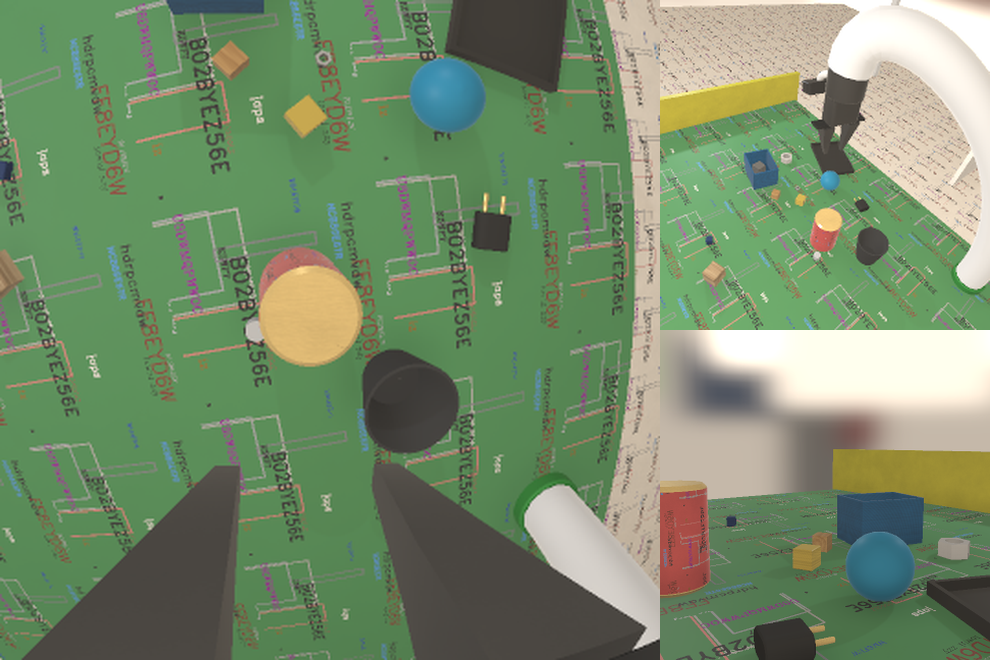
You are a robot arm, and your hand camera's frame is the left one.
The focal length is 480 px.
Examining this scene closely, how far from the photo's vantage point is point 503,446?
20.70 inches

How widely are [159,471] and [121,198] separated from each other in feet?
0.935

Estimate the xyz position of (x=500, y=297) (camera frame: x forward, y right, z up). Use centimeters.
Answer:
(47.1, 17.6, 3.2)

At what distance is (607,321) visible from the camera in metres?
0.499

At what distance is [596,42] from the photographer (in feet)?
1.327

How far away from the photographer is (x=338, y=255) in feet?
1.432

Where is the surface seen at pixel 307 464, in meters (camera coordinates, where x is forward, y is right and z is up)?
(0.496, -0.023, -0.143)

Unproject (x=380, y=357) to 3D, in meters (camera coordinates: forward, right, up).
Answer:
(0.449, 0.047, -0.027)

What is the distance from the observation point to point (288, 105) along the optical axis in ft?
1.283

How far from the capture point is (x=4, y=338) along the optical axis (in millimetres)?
412

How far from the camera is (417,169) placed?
0.423 meters

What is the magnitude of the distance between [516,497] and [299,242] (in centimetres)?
41.1

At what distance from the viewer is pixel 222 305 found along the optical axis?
435 millimetres

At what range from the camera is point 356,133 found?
1.332 feet
